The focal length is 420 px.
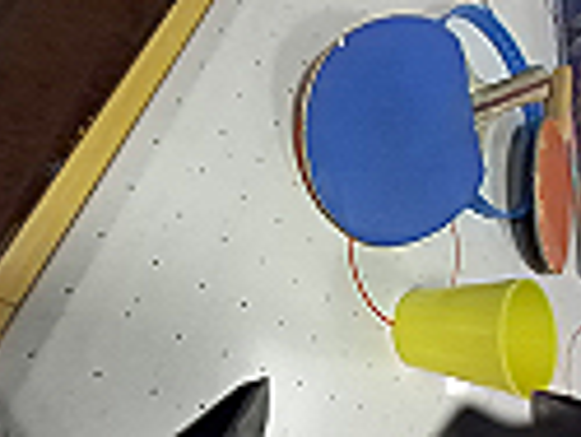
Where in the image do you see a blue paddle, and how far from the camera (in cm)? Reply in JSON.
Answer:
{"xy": [392, 127], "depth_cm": 28.4}

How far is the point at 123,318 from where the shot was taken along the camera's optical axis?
197 millimetres

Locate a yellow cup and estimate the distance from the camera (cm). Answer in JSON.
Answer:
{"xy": [476, 337], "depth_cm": 23.6}

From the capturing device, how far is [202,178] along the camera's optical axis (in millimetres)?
227

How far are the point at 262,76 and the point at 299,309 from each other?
14.2cm

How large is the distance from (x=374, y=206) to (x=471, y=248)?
13.6cm

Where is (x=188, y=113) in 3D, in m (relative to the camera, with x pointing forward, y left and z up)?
(0.228, 0.053, 0.055)

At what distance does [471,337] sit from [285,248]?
0.121m

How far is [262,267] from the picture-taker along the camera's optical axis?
24.0 cm

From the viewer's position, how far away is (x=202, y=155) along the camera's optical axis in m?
0.229

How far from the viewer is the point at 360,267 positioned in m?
0.281

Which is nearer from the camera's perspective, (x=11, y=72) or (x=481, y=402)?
(x=481, y=402)

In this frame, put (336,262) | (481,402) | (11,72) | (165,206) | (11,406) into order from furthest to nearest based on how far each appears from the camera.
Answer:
(11,72) > (481,402) > (336,262) > (165,206) > (11,406)

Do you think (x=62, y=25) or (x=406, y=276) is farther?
(x=62, y=25)

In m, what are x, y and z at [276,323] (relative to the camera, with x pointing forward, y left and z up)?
(0.240, 0.007, -0.059)

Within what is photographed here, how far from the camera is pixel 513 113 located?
17.35 inches

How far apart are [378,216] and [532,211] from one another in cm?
24.8

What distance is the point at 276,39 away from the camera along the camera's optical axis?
0.268 metres

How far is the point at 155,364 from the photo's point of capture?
20.2 cm
